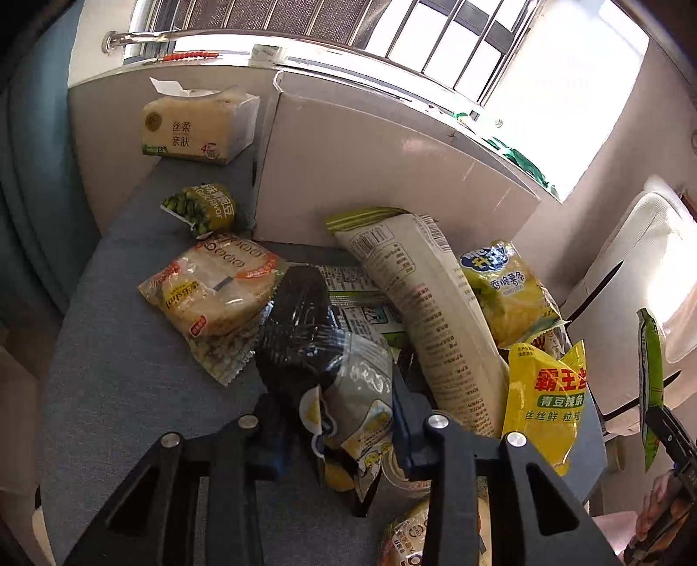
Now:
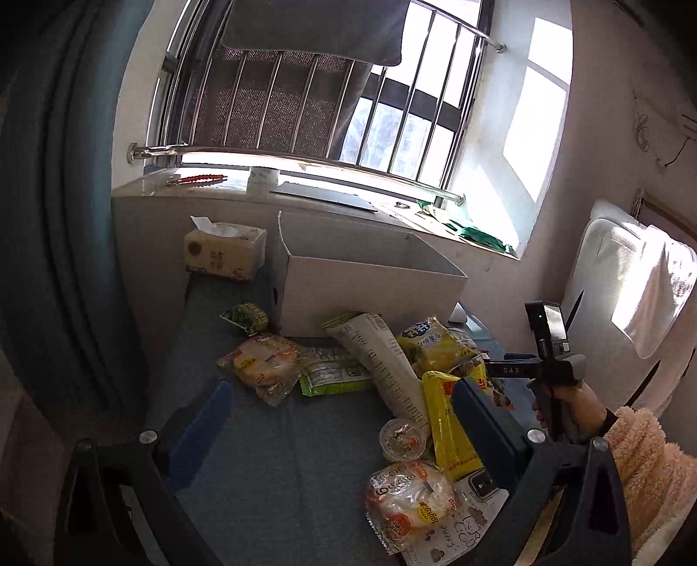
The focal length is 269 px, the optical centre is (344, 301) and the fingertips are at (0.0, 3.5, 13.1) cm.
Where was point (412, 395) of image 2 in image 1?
[483, 384]
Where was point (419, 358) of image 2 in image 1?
[489, 308]
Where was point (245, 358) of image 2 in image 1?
[180, 281]
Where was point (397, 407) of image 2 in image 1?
[451, 399]
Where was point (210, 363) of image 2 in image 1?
[132, 288]
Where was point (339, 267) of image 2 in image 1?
[365, 125]
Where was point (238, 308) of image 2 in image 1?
[188, 192]
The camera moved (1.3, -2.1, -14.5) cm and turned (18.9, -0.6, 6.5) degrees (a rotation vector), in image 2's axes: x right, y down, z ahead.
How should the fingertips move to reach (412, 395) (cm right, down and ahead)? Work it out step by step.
Same point in image 1: (483, 384)
Lens distortion: large, but it has little effect on this depth
Corrected for the turn = (483, 384) rotated by (-18.9, 0.6, -6.5) degrees = (526, 476)
Shift in x = 526 - 412 = 114 px
Pixels from centre = 526 - 344 = 182 px
Depth = (focal length * move right - pixels from centre * move ahead) / shift = (269 * 1.3 - 182 * (-14.5)) / 114 = (349.7 - (-2639)) / 114 = 2988.7 / 114 = 26.2 cm
Right of the camera: about 7.2 cm
Down from the camera: about 9.8 cm
From the fingertips = (right, down, depth) - fingertips = (7.2, 9.8, 26.2) - (0.0, 3.5, 13.1) = (7.2, 6.3, 13.1) cm
If I closed now, would that point be between the fingertips? no
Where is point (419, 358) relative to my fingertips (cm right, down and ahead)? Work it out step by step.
Same point in image 1: (489, 308)
Lens distortion: large, but it has little effect on this depth
Corrected for the turn = (489, 308) rotated by (-18.9, 0.6, -6.5) degrees = (506, 383)
Shift in x = 506 - 419 = 87 px
Pixels from centre = 506 - 344 = 162 px
Depth = (focal length * move right - pixels from centre * move ahead) / shift = (269 * 1.3 - 162 * (-14.5)) / 87 = (349.7 - (-2349)) / 87 = 2698.7 / 87 = 31.0 cm
Right of the camera: about 9.1 cm
Down from the camera: about 6.9 cm
From the fingertips = (right, down, depth) - fingertips = (9.1, 6.9, 31.0) - (0.0, 3.5, 13.1) = (9.1, 3.4, 17.9) cm
If I closed now, would that point be between the fingertips? no
